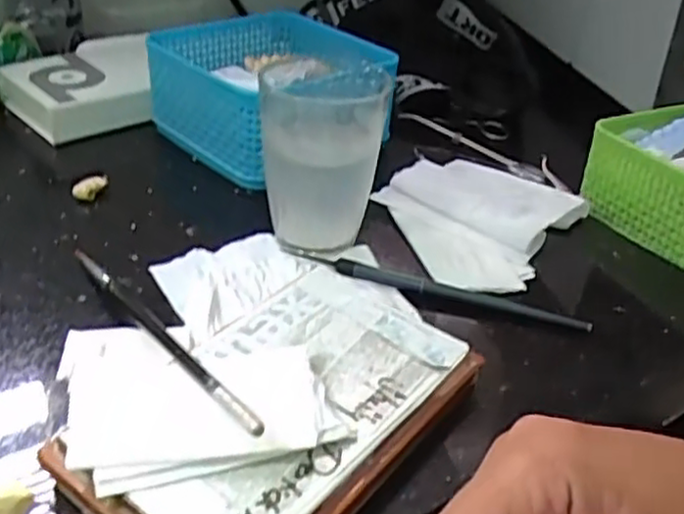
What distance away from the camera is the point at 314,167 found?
0.355m

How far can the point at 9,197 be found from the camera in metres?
0.424

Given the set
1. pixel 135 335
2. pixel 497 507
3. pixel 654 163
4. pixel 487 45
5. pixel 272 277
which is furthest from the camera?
pixel 487 45

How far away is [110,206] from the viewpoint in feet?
1.411

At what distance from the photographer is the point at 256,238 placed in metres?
0.400

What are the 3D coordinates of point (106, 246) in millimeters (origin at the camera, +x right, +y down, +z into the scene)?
(-127, -6, 392)

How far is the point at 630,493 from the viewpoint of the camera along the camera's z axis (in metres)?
0.189

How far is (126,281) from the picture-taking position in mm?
367

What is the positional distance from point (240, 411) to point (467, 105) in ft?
1.425

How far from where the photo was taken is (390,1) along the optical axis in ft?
2.089

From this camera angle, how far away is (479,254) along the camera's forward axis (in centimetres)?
40.5

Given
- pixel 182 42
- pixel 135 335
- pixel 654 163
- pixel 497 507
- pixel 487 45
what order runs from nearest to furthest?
pixel 497 507 → pixel 135 335 → pixel 654 163 → pixel 182 42 → pixel 487 45

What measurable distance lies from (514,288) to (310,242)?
11.2 cm

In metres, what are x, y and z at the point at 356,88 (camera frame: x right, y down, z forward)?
(0.008, -0.090, 0.389)

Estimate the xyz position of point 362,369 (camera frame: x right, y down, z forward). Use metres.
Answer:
(0.008, 0.045, 0.294)

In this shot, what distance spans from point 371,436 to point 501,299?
133 millimetres

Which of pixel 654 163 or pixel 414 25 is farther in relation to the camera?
pixel 414 25

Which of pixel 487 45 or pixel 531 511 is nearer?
pixel 531 511

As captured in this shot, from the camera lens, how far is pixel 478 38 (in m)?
0.644

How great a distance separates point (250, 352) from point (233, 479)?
6.1cm

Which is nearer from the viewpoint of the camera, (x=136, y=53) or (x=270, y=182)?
(x=270, y=182)

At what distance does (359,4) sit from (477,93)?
13.0 centimetres
